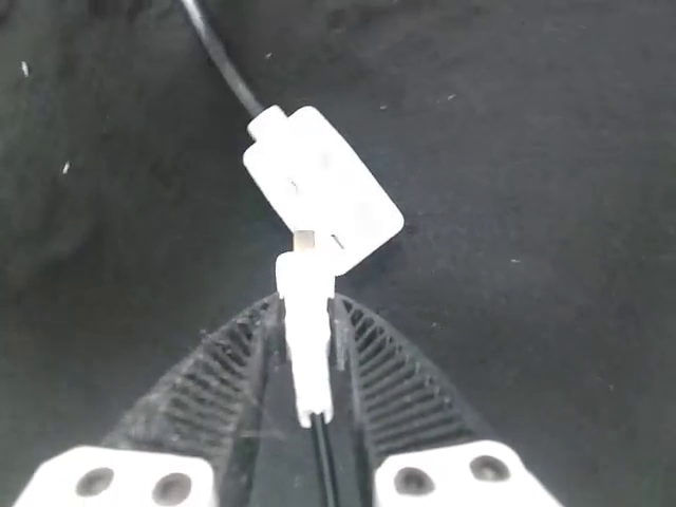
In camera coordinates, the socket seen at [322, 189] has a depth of 156 mm.
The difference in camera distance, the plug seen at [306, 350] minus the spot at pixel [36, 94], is -39 mm.
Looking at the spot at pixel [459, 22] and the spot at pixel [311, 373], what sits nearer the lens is the spot at pixel [311, 373].
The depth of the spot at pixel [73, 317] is 162 mm.
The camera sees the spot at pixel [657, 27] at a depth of 170 mm.
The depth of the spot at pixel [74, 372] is 163 mm.
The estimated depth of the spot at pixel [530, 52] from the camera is 168 mm.
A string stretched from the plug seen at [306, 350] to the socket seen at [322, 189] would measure 57 mm.
